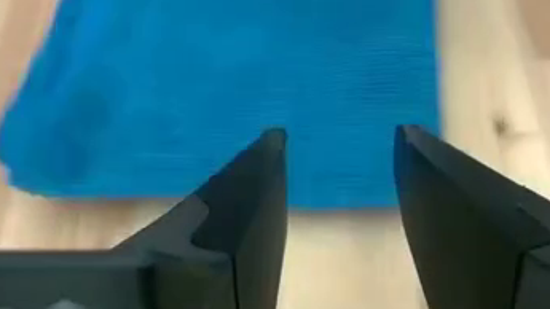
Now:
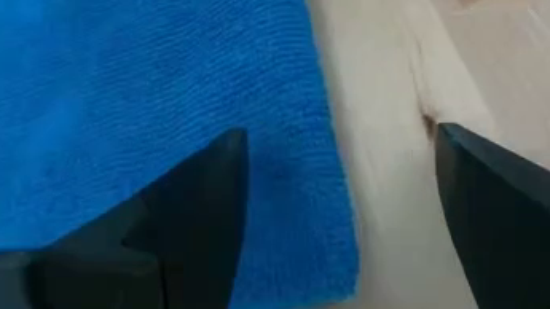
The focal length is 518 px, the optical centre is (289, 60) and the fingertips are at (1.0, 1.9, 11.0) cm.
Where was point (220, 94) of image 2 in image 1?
[366, 67]
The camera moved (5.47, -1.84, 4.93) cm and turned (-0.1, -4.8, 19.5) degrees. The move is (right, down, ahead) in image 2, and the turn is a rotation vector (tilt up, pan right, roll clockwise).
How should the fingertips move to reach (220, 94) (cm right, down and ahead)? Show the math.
In image 1: (366, 67)
Lens distortion: small
With the camera's turn undone = (366, 67) rotated by (0.1, 4.8, -19.5) degrees = (408, 32)
Disparity in x = 408 − 220 = 188 px
Pixels from centre = 408 − 289 = 119 px
Depth = (focal length × move right − pixels from centre × move ahead) ÷ disparity = (518 × 5.47 − 119 × 4.93) ÷ 188 = (2833.46 − 586.67) ÷ 188 = 2246.79 ÷ 188 = 12.0 cm
Right of the camera = (x − centre x) × depth ÷ focal length = (220 − 289) × 12.0 ÷ 518 = -1.6 cm
Down from the camera = (y − centre y) × depth ÷ focal length = (94 − 60) × 12.0 ÷ 518 = 0.8 cm
Offset = (right, down, depth) − fingertips = (-1.6, 0.8, 12.0) − (1.0, 1.9, 11.0) = (-2.6, -1.1, 1.0) cm
Is that point where the fingertips would close? maybe
